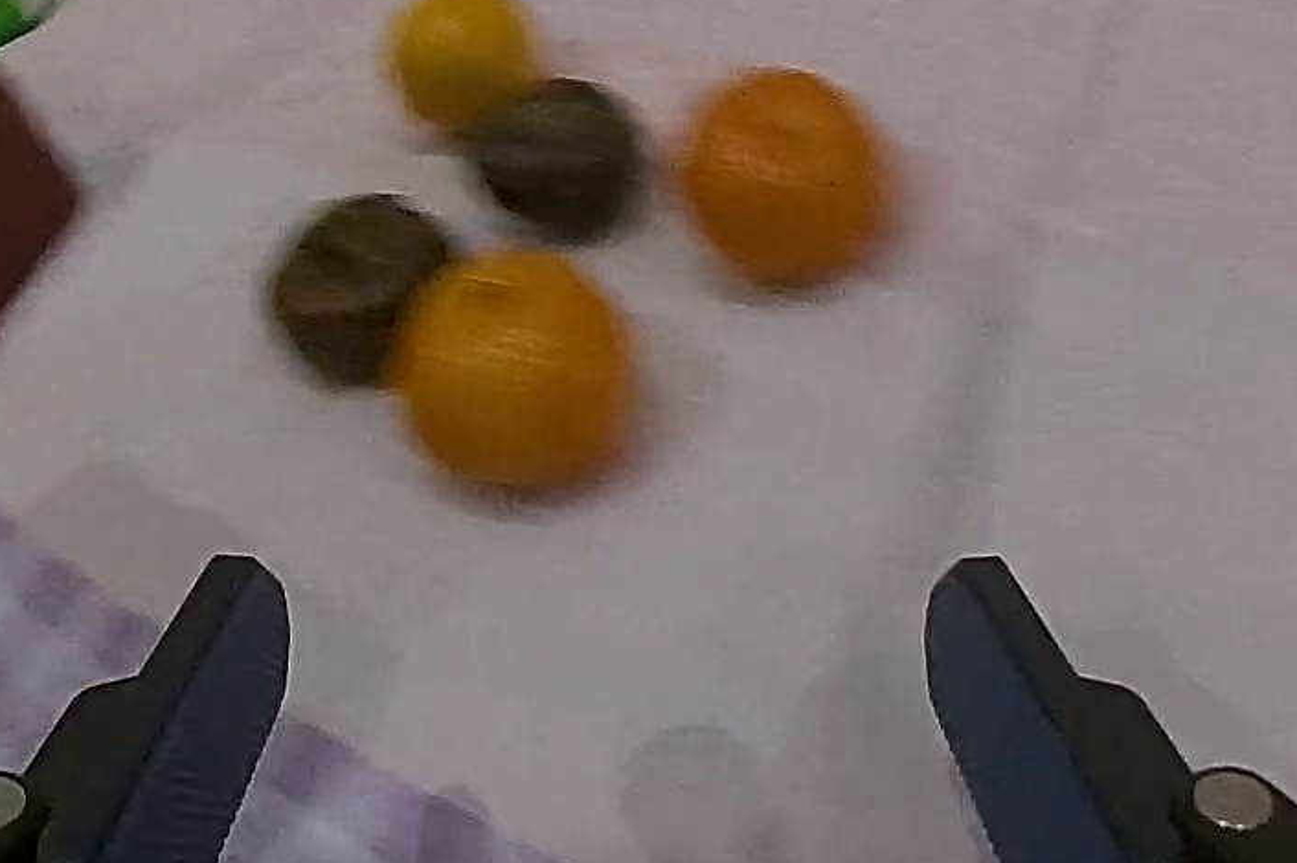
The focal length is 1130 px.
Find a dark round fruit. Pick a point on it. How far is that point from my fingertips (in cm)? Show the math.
Where the fingertips would meet: pixel (614, 590), depth ≈ 12.9 cm
Dark round fruit: pixel (338, 296), depth ≈ 21.3 cm
Forward = object depth − fingertip depth = 21.3 − 12.9 = 8.4 cm
Right of the fingertips ≈ -5.2 cm
Down from the fingertips ≈ -3.3 cm
Total distance = √(forward² + right² + down²) = √(8.4² + (-5.2)² + (-3.3)²) = 10.4 cm
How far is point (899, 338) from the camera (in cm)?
19.1
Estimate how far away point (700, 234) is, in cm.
20.3
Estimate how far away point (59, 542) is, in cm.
21.2
